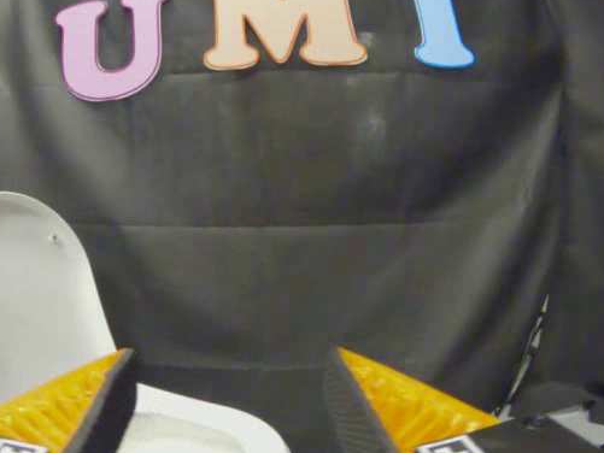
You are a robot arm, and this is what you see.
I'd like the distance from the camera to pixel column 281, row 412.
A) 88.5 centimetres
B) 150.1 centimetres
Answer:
A)
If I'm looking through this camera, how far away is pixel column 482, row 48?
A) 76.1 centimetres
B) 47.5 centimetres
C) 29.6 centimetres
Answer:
A)
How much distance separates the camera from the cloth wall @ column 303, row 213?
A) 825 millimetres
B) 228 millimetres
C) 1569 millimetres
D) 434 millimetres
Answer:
A)
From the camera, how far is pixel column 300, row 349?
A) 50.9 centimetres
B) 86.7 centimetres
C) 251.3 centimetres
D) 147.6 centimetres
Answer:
B)
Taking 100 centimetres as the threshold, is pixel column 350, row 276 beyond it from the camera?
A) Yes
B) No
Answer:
B)
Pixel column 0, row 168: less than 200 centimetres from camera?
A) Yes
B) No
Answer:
A)
